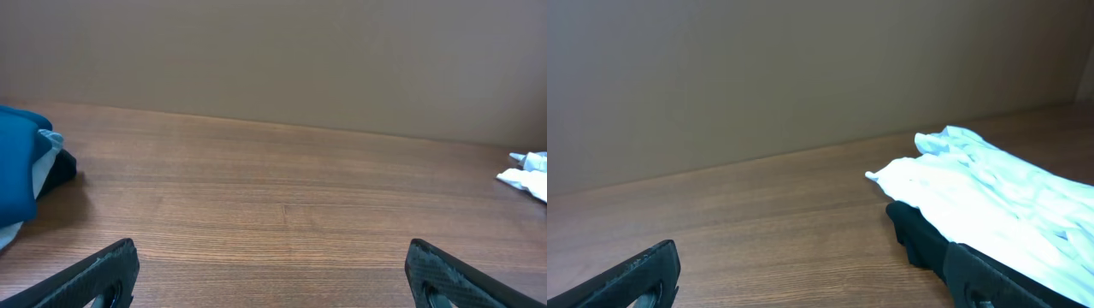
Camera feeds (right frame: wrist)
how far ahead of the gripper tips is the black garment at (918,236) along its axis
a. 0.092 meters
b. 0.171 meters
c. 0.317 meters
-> b.
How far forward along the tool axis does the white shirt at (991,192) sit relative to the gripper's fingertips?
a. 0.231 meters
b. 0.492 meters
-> a.
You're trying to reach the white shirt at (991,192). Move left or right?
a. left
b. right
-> b.
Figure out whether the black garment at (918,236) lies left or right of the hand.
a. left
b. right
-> b.
